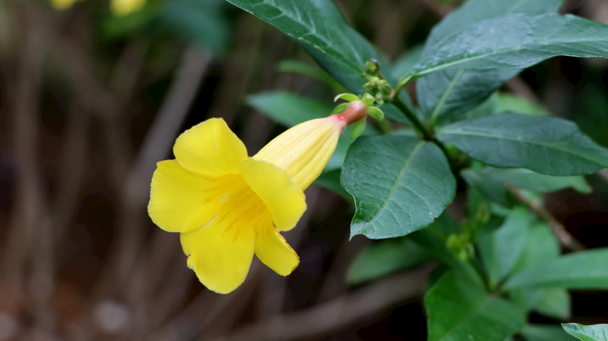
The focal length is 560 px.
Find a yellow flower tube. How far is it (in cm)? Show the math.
Pixel: (241, 195)
Edge pixels: (182, 238), (365, 105)
Apparent size = √((365 − 182)² + (238 − 105)²) = 226 px
Real size ≈ 6.4 cm
Distance from the camera = focal length × real size ÷ apparent size = 560 × 6.4 ÷ 226 = 15.9 cm
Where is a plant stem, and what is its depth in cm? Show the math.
Pixel: (424, 131)
Edge pixels: (394, 97), (459, 169)
Apparent size = √((459 − 394)² + (169 − 97)²) = 97 px
Real size ≈ 3.1 cm
Distance from the camera = focal length × real size ÷ apparent size = 560 × 3.1 ÷ 97 = 17.9 cm
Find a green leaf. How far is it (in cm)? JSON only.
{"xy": [536, 42], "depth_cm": 15.2}
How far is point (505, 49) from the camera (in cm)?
15.3
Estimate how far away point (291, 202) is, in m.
0.139
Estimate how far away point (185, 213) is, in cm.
16.0
